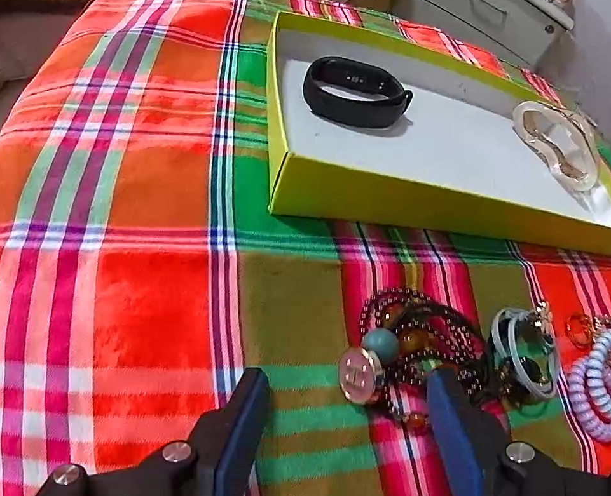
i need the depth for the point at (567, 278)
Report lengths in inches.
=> 7.9 in
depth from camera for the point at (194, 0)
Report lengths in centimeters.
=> 25.4 cm
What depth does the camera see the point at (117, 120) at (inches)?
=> 6.7 in
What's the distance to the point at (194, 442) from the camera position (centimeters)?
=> 8.2 cm
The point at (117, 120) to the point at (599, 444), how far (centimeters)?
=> 29.3 cm
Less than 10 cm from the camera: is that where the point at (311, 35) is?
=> no
